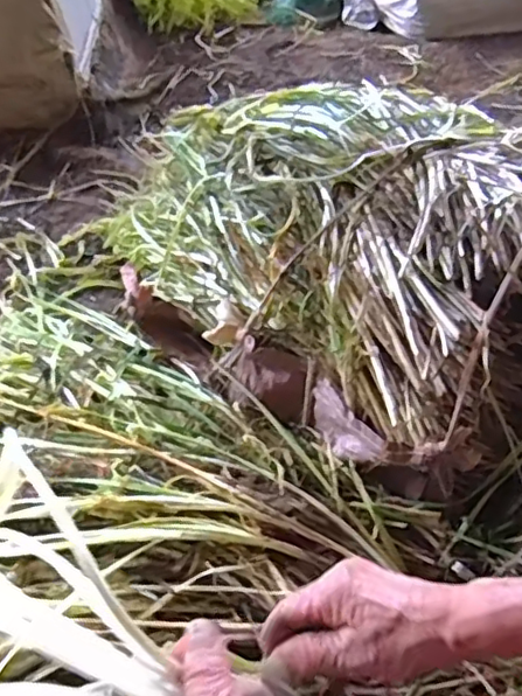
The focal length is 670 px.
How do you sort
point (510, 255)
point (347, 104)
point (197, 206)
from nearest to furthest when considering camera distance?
point (510, 255) → point (347, 104) → point (197, 206)

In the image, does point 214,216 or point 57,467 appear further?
point 214,216

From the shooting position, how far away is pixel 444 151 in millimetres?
708

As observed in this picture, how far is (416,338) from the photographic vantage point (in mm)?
670

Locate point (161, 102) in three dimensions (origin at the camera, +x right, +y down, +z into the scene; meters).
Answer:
(-0.198, -0.512, 1.392)

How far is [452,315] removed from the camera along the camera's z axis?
25.76 inches

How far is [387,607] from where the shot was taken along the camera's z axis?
41.0cm

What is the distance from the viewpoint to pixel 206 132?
938mm

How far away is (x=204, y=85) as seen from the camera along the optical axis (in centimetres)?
140.5

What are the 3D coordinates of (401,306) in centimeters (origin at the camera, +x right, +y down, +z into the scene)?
(14.8, -4.5, 68.1)

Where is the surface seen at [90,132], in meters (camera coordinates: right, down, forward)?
(-0.296, -0.388, 1.220)

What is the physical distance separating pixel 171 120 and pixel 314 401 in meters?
0.501

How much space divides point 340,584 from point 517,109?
117.1cm

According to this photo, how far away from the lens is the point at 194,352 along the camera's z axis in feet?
2.980

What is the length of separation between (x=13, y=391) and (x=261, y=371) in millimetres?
287

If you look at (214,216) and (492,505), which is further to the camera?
(214,216)

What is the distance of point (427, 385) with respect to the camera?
67.4 cm

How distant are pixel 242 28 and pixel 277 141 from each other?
0.881m

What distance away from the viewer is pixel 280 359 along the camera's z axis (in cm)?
80.3

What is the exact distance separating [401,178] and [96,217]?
22.36 inches

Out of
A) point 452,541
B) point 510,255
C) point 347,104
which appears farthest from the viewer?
point 347,104

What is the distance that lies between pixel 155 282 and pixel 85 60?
488mm
